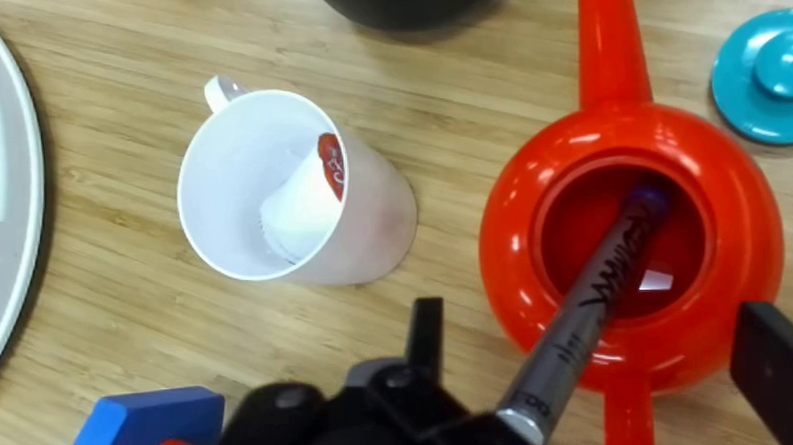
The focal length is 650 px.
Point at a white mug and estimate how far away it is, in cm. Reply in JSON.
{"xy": [371, 226], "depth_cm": 26.1}
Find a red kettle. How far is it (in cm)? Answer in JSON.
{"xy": [746, 220], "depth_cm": 19.9}
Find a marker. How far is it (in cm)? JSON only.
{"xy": [580, 319], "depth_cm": 18.0}
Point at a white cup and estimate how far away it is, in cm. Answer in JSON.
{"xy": [299, 212], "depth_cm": 27.2}
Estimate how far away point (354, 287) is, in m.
0.318
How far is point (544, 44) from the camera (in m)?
0.307
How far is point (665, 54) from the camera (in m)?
0.291
